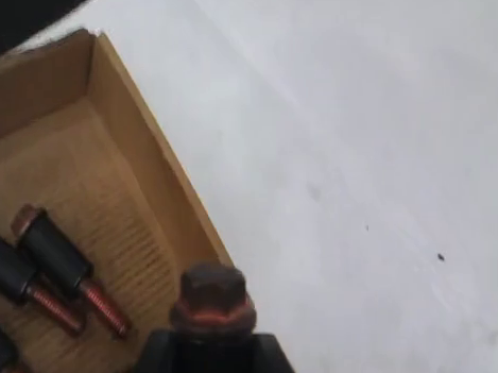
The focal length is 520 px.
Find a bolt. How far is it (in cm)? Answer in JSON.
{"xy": [65, 266], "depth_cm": 26.4}
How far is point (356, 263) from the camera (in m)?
0.34
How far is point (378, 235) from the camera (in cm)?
35.5
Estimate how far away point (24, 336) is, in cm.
25.9
